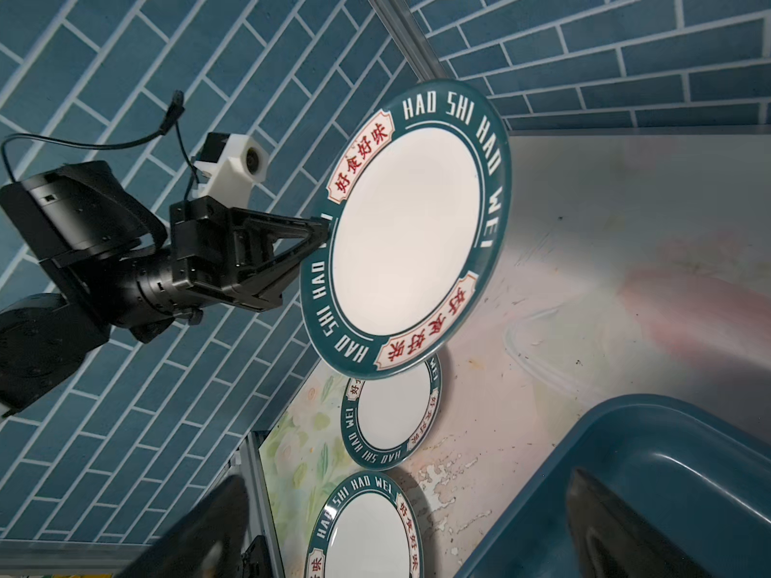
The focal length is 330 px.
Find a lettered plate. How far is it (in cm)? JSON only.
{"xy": [414, 205], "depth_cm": 20.9}
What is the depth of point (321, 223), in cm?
25.3
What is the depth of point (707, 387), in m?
0.26
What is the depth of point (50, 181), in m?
0.22
